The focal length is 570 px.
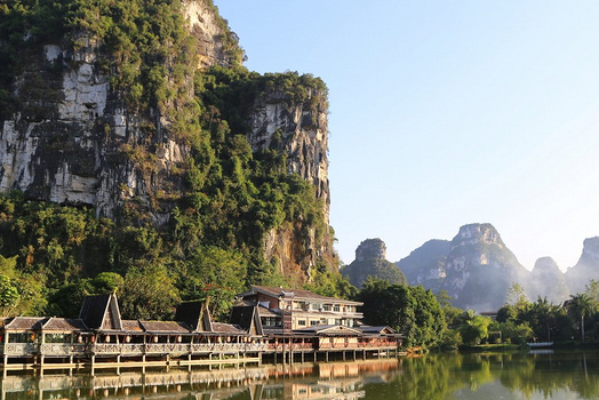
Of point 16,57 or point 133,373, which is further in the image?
point 16,57

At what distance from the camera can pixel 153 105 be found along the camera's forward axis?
224 ft

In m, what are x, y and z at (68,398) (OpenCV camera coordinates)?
(-8.91, 7.66, 22.15)

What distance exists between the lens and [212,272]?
183ft

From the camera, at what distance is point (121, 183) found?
62.7m

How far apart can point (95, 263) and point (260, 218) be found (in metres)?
19.0

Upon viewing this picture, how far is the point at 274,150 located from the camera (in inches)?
3136

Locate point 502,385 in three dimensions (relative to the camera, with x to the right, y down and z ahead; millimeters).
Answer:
(9826, 8998, 26758)

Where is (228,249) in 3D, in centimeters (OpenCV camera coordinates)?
(-809, 572, 6544)

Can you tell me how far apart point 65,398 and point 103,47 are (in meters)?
54.2

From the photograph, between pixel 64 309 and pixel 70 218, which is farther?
pixel 70 218

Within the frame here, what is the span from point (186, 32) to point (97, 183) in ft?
84.4

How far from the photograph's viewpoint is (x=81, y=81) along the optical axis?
66885 mm

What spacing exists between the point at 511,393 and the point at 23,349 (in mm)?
24141

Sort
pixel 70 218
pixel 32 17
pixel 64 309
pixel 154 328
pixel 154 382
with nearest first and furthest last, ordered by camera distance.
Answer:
1. pixel 154 382
2. pixel 154 328
3. pixel 64 309
4. pixel 70 218
5. pixel 32 17

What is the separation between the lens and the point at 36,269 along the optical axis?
2150 inches

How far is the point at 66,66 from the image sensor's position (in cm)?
6688

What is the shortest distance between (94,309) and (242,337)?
11.5m

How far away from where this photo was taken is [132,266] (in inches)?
2174

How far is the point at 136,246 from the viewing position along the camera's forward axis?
58.6 metres

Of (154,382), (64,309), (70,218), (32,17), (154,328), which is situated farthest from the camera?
(32,17)

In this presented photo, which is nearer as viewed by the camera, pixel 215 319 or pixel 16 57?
pixel 215 319

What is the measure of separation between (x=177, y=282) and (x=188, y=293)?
288cm
